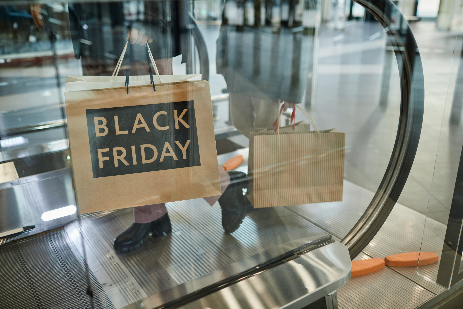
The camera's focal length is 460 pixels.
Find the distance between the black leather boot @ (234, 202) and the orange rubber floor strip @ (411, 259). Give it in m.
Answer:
around 0.622m
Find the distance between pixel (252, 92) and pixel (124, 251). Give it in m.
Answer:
around 0.726m
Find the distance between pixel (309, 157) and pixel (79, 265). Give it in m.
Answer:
around 0.781m
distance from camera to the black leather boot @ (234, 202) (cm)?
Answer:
around 162.3cm
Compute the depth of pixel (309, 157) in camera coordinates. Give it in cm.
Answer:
around 140.6cm
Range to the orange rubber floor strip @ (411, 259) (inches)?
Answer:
around 59.4in
